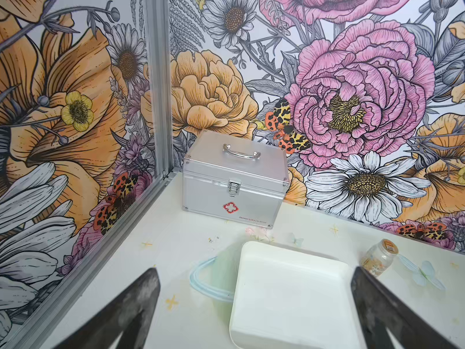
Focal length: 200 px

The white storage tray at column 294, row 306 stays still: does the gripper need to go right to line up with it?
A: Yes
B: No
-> A
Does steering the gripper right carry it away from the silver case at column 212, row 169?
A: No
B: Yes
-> B
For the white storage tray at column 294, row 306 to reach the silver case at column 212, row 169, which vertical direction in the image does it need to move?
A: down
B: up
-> B
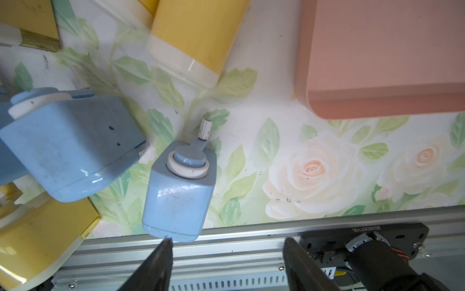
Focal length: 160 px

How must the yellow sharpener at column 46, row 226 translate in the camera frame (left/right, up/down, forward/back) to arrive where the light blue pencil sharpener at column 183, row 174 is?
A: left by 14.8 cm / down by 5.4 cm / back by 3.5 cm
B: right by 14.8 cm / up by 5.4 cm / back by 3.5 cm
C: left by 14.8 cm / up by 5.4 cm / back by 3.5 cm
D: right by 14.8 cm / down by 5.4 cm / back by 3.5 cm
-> B
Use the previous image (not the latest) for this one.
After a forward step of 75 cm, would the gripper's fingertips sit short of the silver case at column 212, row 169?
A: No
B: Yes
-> A
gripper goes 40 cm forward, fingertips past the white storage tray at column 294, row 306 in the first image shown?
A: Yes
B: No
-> A
